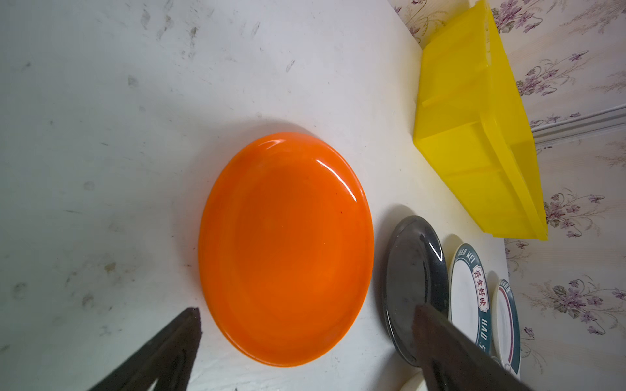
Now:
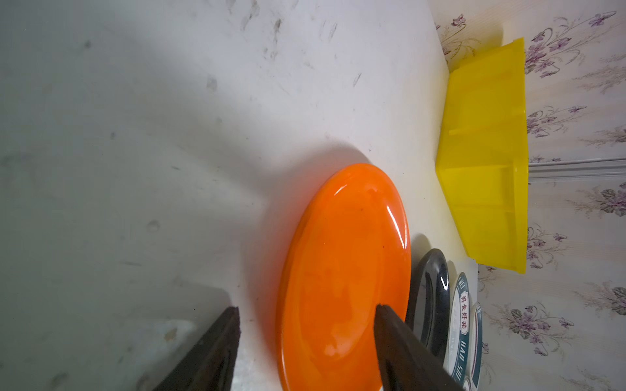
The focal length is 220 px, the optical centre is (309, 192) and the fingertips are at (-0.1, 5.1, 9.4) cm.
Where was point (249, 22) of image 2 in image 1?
[165, 33]
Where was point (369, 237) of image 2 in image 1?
[308, 195]
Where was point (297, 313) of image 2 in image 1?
[231, 261]
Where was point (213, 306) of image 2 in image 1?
[149, 250]
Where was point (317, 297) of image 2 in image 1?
[256, 250]
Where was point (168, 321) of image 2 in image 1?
[107, 256]
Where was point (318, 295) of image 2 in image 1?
[257, 249]
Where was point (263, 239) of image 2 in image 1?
[194, 199]
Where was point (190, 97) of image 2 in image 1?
[113, 93]
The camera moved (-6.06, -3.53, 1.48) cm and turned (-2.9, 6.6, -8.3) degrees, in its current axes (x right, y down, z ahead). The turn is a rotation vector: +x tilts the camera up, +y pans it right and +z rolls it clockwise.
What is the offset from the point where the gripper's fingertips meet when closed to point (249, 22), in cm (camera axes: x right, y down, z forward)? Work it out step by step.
Same point in image 1: (165, 33)
Lens distortion: small
With the camera's turn undone = (165, 33) rotated by (2.9, -6.6, 8.3) degrees = (148, -23)
Parallax in x = 148 - 249 = -101 px
Pixels from centre = 148 - 309 = -161 px
Depth = (focal length * move right - pixels from centre * move ahead) / parallax = (220 * (-6.06) - (-161) * 1.48) / (-101) = (-1333.2 - (-238.28)) / (-101) = -1094.92 / (-101) = 10.8 cm
Right of the camera ≈ -2.9 cm
Down from the camera ≈ -7.8 cm
Offset = (right, down, depth) - fingertips = (-2.9, -7.8, 10.8) - (-0.1, 5.1, 9.4) = (-2.8, -12.9, 1.4) cm
Between the fingers? no
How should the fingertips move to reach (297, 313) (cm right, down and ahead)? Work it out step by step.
Same point in image 1: (231, 261)
Lens distortion: small
With the camera's turn undone = (231, 261) rotated by (2.9, -6.6, 8.3) degrees = (194, 238)
Parallax in x = 194 - 297 = -103 px
Pixels from centre = 194 - 309 = -115 px
Depth = (focal length * move right - pixels from centre * move ahead) / parallax = (220 * (-6.06) - (-115) * 1.48) / (-103) = (-1333.2 - (-170.2)) / (-103) = -1163 / (-103) = 11.3 cm
Right of the camera ≈ -0.6 cm
Down from the camera ≈ 5.8 cm
Offset = (right, down, depth) - fingertips = (-0.6, 5.8, 11.3) - (-0.1, 5.1, 9.4) = (-0.5, 0.7, 1.9) cm
Between the fingers? maybe
